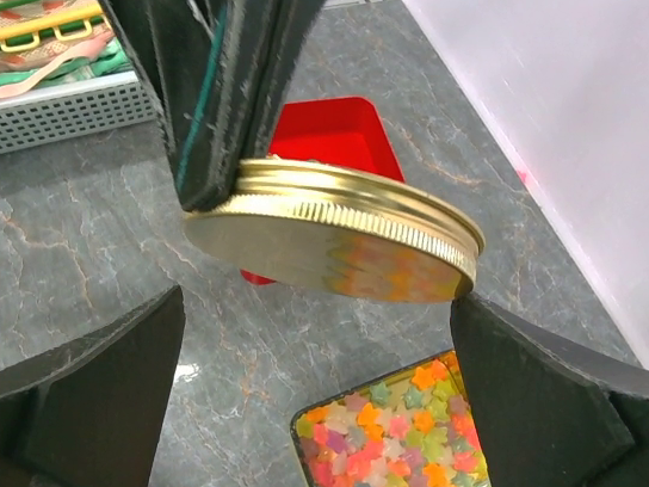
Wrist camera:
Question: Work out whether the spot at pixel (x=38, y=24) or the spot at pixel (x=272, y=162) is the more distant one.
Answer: spot at pixel (x=38, y=24)

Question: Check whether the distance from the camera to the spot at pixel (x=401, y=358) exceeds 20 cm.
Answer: yes

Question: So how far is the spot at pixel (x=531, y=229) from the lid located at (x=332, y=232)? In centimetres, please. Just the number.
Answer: 52.7

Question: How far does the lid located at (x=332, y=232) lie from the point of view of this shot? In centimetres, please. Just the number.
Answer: 9.7

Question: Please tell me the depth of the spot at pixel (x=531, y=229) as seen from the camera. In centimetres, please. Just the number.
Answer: 56.1

